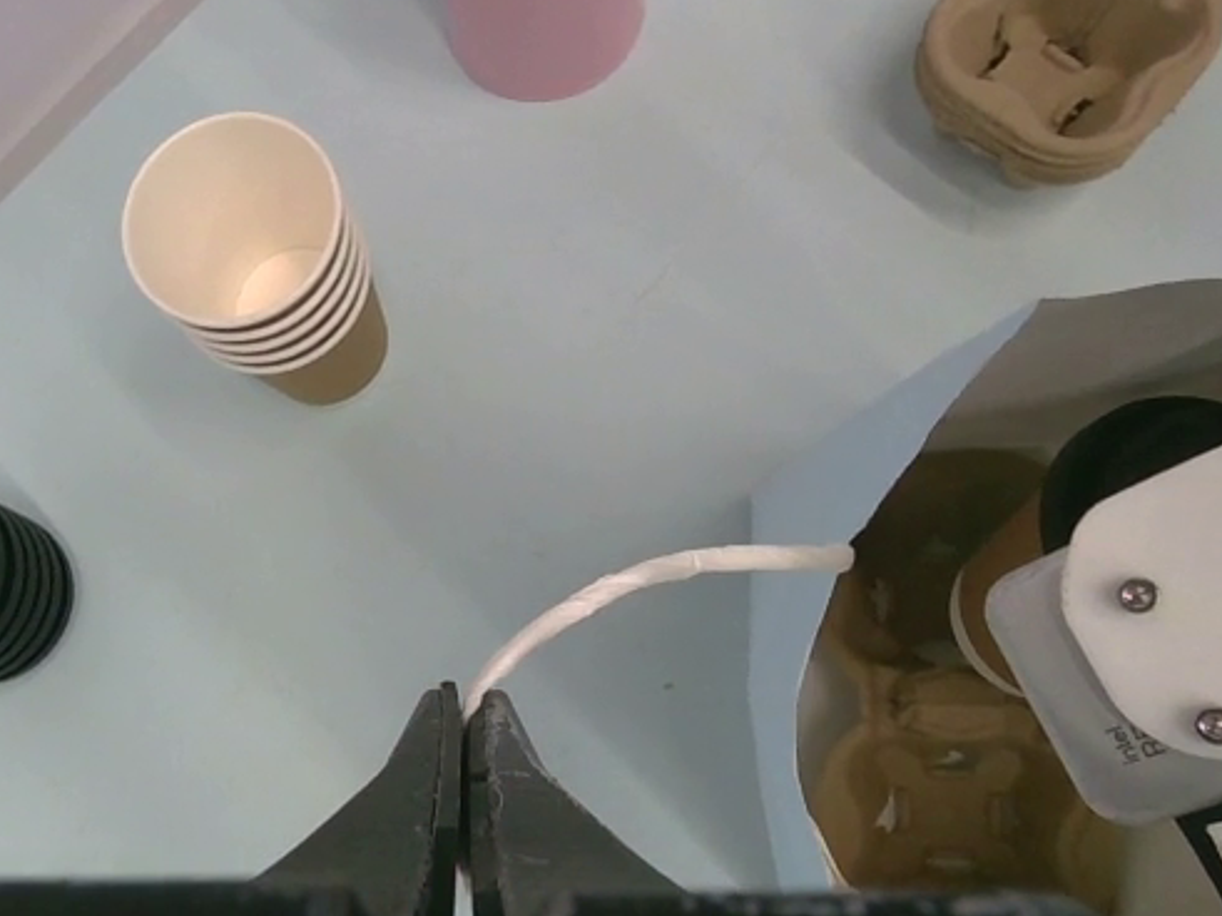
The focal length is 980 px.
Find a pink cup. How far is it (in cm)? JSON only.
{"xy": [541, 28], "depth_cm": 45.9}
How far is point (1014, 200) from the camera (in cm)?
46.6
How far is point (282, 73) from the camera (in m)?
0.535
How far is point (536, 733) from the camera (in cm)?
46.1
